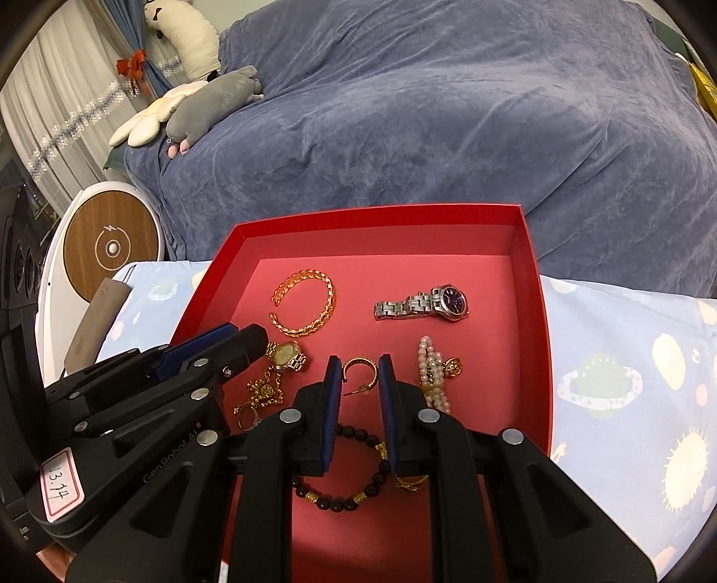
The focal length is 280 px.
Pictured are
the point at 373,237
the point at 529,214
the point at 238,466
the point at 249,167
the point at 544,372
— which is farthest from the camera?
the point at 249,167

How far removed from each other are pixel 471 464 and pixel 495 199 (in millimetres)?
569

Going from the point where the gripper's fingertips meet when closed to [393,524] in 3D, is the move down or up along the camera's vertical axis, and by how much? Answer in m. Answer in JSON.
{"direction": "down", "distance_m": 0.093}

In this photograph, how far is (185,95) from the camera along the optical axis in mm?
722

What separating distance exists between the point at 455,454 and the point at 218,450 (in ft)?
0.212

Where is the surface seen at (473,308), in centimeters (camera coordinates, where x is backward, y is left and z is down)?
(-17.7, -7.8, 1.2)

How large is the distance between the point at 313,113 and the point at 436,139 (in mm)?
315

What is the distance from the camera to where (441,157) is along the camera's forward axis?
499mm

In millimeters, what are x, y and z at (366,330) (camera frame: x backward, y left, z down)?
(-192, -6, 27)

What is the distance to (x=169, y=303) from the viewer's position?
0.277 m

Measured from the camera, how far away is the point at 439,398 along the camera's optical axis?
0.457 ft

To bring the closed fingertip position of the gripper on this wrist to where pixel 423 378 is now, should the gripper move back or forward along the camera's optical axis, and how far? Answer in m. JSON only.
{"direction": "forward", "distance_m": 0.019}

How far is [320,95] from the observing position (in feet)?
2.129

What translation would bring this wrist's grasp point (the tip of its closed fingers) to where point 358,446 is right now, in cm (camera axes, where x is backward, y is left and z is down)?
(-1.6, 0.1, 5.6)

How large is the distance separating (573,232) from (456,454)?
626 mm

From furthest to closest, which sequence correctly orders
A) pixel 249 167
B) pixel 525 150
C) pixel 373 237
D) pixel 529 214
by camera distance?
pixel 249 167 → pixel 529 214 → pixel 525 150 → pixel 373 237

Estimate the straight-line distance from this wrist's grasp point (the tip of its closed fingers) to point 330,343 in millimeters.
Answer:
68

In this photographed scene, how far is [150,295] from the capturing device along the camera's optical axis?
30.3 cm

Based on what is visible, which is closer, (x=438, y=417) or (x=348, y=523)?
(x=438, y=417)

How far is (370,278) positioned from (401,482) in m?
0.148

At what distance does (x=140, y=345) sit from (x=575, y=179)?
785 millimetres

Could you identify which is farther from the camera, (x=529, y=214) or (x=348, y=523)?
(x=529, y=214)

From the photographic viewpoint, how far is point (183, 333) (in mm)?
184

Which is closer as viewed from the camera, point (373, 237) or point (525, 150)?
point (373, 237)

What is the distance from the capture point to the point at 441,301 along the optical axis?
166mm

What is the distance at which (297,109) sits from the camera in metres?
0.618

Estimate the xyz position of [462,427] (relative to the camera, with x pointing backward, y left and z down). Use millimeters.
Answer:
(-71, -31, 41)
